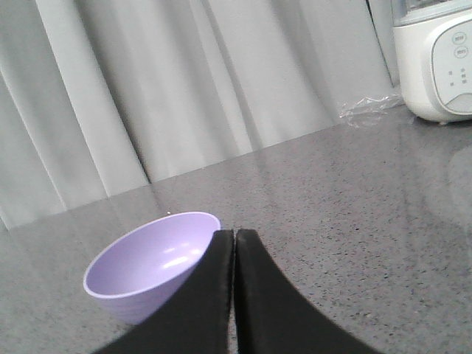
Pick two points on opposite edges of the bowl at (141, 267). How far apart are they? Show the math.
Physical span ≈ 13.0 cm
Endpoints: (102, 307), (198, 211)
Span in pixels = √((198 − 102)² + (307 − 211)²) = 136 px
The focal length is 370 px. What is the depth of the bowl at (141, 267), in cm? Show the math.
Depth = focal length × physical span / span in pixels = 370 × 13.0 / 136 = 35.4 cm
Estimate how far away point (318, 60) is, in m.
0.774
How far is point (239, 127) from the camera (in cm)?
78.1
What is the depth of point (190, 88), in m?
0.754
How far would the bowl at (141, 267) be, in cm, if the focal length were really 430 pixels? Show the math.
Depth = focal length × physical span / span in pixels = 430 × 13.0 / 136 = 41.1 cm
